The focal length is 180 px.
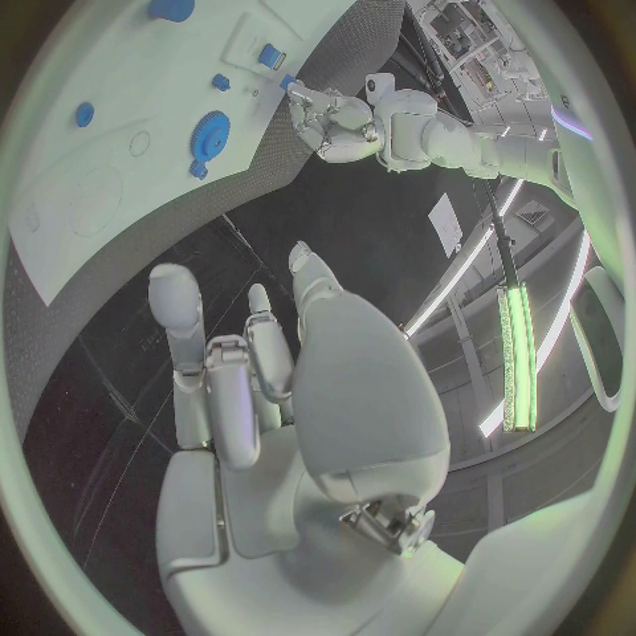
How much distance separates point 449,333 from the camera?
7.116 ft

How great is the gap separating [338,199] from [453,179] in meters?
0.80

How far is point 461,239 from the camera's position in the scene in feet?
3.15

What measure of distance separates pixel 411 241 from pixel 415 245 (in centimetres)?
3.7

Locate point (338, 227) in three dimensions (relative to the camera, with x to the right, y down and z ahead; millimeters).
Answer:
(147, -408, 954)

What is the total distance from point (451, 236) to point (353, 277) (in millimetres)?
745

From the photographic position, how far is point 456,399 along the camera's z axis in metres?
2.11

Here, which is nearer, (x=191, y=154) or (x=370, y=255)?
(x=191, y=154)

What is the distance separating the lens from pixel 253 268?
3.195 feet

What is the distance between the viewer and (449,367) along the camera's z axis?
7.154 feet

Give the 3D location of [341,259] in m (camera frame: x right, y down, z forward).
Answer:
(0.170, -0.277, 1.027)

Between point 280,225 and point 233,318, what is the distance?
19.03 inches

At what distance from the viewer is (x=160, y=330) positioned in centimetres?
56.9

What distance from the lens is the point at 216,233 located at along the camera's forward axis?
0.85m

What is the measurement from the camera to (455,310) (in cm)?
208.5

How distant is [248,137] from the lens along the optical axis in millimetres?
245

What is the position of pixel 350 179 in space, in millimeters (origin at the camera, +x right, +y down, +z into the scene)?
(205, -597, 844)

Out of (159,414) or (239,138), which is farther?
(159,414)

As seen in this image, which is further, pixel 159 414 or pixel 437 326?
pixel 437 326

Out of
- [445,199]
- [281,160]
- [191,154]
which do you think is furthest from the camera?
[445,199]

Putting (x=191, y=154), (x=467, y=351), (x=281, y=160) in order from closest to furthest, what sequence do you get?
(x=191, y=154), (x=281, y=160), (x=467, y=351)

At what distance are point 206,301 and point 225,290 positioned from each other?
4.40 inches

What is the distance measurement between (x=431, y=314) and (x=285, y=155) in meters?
2.64
